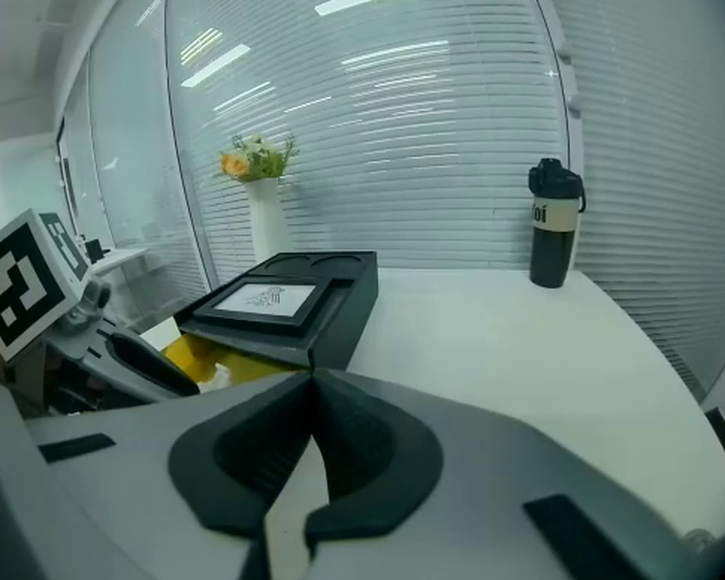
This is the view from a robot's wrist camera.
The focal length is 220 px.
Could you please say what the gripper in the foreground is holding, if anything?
Nothing, it appears empty
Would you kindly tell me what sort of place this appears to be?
An office with glass walls and blinds
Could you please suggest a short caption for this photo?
Robot gripper at a tidy white table
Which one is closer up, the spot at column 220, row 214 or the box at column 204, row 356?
box at column 204, row 356
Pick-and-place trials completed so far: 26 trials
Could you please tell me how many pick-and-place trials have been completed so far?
So far, 26 trials have been completed.
